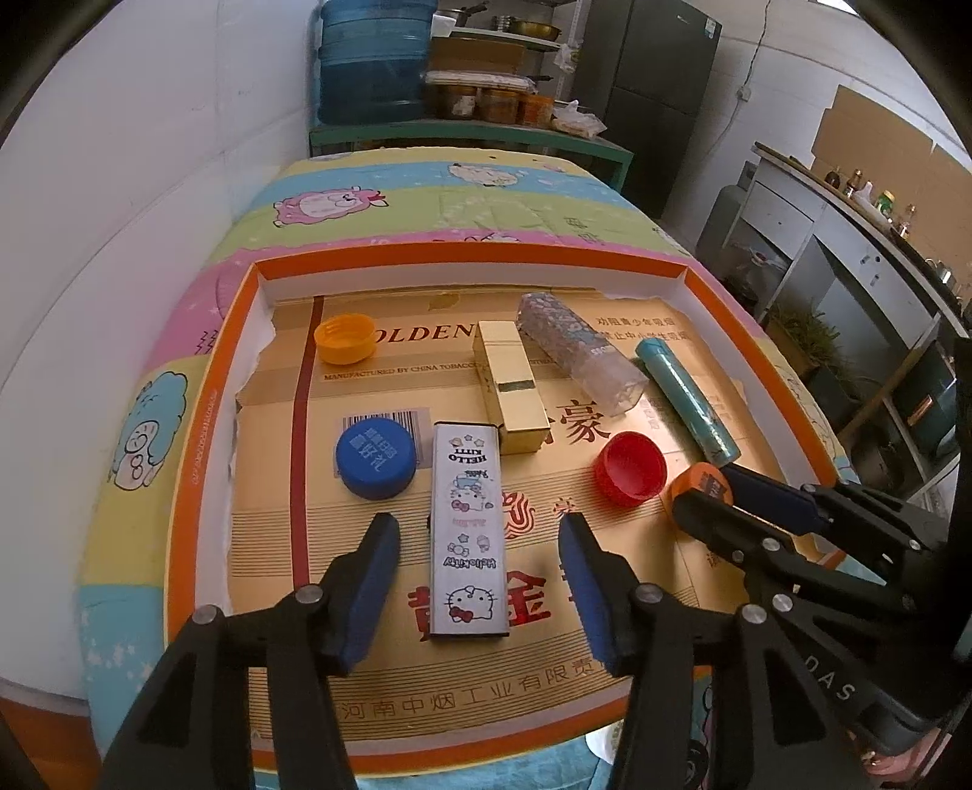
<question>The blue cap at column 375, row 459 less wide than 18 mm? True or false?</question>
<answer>false</answer>
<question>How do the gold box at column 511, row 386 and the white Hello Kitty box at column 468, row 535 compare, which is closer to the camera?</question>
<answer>white Hello Kitty box</answer>
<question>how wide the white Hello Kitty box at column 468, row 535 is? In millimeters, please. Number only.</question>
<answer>24</answer>
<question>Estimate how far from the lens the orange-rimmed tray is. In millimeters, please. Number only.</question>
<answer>125</answer>
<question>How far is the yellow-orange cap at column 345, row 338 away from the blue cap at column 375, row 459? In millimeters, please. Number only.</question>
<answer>76</answer>
